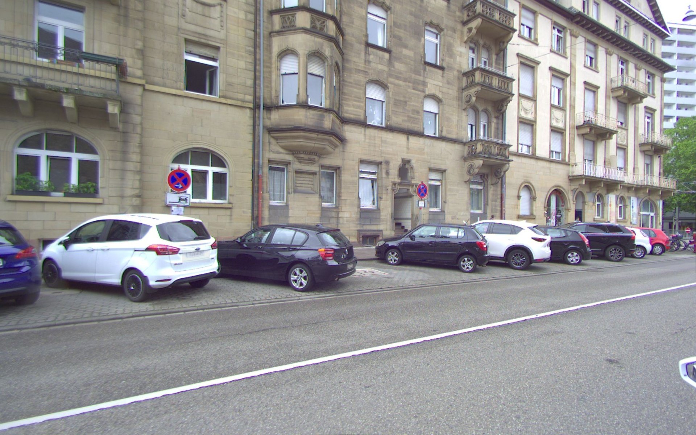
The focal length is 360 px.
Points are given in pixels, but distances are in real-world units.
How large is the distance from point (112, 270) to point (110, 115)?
6111 mm

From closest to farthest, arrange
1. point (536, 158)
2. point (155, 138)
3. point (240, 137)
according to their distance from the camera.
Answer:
point (155, 138) → point (240, 137) → point (536, 158)

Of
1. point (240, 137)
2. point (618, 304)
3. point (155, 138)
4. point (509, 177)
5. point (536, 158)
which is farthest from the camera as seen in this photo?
point (536, 158)

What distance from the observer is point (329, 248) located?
8017 millimetres

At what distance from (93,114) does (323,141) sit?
756 centimetres

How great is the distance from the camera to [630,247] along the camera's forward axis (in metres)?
16.0

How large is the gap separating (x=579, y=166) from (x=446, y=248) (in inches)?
728

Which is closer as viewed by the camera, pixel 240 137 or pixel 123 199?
pixel 123 199

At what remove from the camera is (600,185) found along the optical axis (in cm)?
2776

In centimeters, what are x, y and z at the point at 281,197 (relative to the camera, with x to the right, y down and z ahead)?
(-287, -92, 1474)

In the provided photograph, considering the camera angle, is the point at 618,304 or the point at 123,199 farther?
the point at 123,199

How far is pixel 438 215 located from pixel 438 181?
178cm

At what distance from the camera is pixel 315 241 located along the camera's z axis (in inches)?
311

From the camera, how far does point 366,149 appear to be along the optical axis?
645 inches

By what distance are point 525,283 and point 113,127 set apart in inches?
506

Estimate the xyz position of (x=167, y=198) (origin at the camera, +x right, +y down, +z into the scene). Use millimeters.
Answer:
(-4862, -557, 9471)

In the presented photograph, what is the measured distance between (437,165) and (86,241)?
614 inches

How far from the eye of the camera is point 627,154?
30.2 m

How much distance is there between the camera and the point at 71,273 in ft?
23.7

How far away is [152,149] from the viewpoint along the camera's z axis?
11957mm

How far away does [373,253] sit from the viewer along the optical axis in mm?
13120

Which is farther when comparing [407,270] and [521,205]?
[521,205]

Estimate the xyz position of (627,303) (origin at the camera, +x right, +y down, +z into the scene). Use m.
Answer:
(5.46, 1.58, 7.04)
